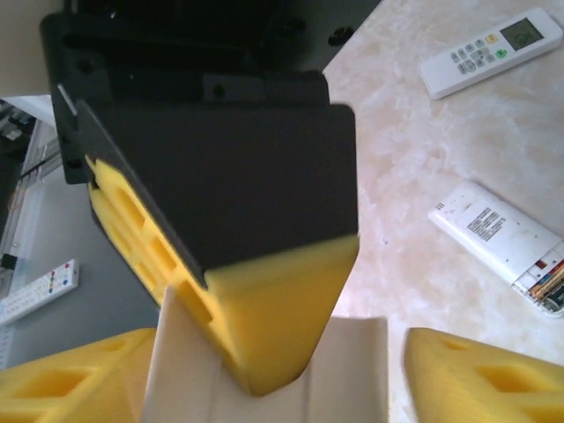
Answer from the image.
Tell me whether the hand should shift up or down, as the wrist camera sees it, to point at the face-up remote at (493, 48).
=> Up.
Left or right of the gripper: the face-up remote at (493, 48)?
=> Right.
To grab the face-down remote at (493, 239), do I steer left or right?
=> Right.
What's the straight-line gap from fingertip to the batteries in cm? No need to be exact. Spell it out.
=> Twenty-seven centimetres.
